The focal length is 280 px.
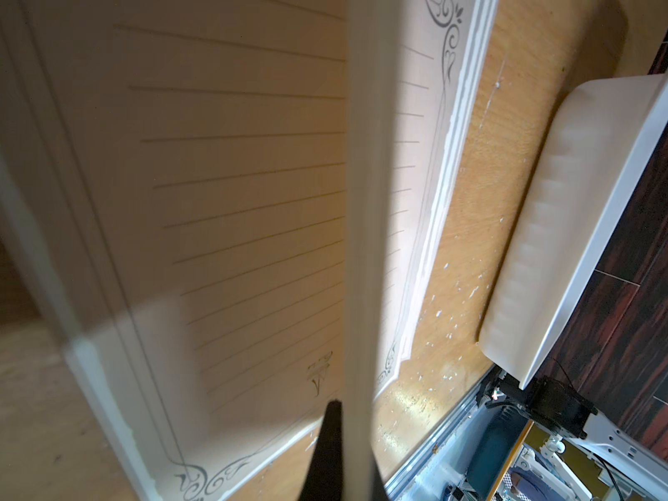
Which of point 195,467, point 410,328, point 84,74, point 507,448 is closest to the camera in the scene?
point 84,74

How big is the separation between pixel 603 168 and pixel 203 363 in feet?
1.108

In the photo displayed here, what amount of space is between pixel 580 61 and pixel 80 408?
0.444m

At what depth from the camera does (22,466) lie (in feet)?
0.272

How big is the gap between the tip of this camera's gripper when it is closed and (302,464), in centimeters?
13.6

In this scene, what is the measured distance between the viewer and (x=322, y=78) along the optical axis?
0.103m

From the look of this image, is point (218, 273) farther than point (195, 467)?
No

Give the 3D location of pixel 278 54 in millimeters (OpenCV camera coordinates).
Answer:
(-18, -58, 90)

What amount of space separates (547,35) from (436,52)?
0.151 metres

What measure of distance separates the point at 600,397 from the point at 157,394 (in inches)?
40.04

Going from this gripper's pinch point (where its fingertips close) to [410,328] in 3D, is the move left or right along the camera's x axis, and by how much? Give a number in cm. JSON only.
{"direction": "right", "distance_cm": 6.2}

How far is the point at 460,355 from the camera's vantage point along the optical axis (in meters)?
0.376

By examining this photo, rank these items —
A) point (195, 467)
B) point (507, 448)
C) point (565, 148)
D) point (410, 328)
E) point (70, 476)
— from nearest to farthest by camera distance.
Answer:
point (70, 476) → point (195, 467) → point (410, 328) → point (565, 148) → point (507, 448)

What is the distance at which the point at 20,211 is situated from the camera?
6.5 cm

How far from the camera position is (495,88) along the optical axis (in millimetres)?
190

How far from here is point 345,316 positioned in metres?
0.165

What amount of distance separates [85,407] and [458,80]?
210 millimetres

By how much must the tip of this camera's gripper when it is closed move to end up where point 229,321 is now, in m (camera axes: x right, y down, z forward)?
(-0.043, -0.025, 0.018)

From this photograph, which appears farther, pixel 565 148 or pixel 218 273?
pixel 565 148

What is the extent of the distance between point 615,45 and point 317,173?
0.469 metres

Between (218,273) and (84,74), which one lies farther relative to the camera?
(218,273)

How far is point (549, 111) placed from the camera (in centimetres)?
27.3

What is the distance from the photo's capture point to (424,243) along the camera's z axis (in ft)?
0.638

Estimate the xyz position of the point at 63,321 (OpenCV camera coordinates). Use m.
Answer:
(-0.074, 0.018, 0.077)

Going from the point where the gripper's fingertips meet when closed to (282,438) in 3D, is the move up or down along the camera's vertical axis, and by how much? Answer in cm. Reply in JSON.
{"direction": "down", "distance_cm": 5.4}

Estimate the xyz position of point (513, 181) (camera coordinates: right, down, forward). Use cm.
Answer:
(17.9, -6.4, 27.9)

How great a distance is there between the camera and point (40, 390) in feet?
0.260
